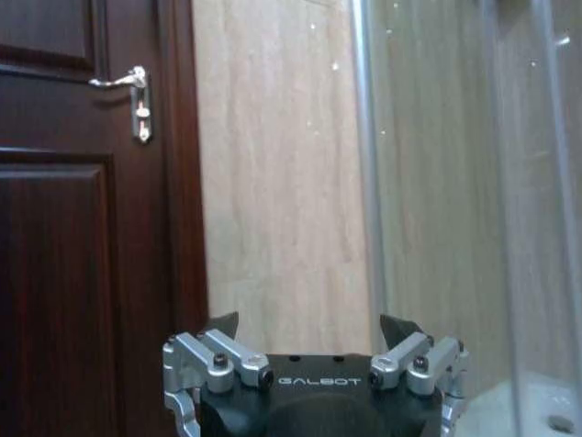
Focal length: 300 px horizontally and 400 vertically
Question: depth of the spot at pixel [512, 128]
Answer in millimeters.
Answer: 1329 millimeters

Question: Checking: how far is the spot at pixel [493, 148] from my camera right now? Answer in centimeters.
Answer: 130.4 centimeters

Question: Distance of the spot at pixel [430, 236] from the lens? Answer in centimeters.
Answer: 109.7 centimeters

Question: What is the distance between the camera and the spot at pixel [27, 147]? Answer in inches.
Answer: 26.6 inches

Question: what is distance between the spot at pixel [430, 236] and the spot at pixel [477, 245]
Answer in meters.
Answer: 0.288 meters

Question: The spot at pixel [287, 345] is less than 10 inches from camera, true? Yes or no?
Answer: No

